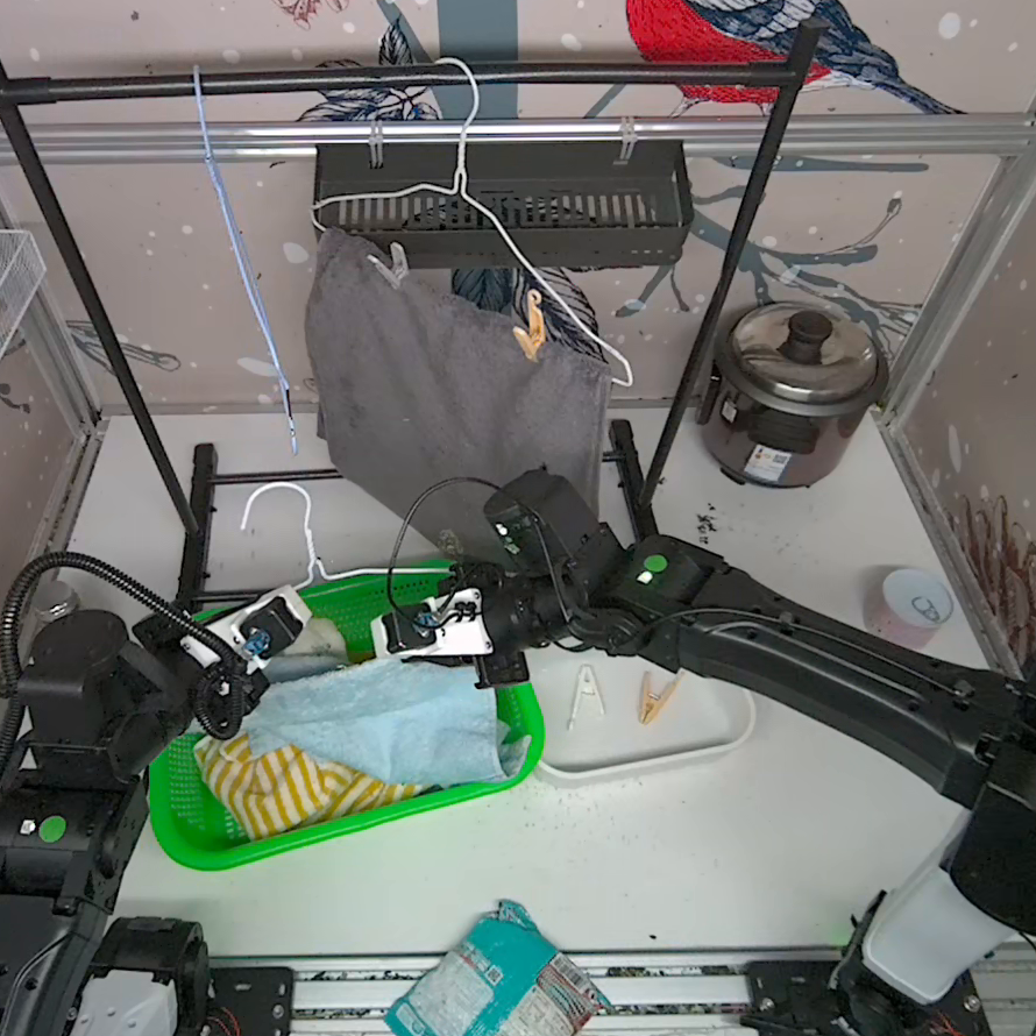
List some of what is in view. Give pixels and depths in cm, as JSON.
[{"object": "yellow striped towel", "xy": [267, 787], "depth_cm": 81.8}, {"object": "teal snack packet", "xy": [492, 1017], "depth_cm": 71.7}, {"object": "orange clothespin on grey towel", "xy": [531, 340], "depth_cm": 75.5}, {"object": "black clothes rack", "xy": [782, 65], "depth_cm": 66.6}, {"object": "silver rice cooker", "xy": [794, 382], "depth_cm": 100.5}, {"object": "beige clothespin grey towel", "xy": [398, 270], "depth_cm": 81.8}]
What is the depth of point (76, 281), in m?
0.765
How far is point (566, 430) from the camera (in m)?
0.788
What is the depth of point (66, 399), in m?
1.232
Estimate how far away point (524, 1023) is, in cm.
71.0
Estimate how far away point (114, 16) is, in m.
0.872
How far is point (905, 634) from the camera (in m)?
0.953
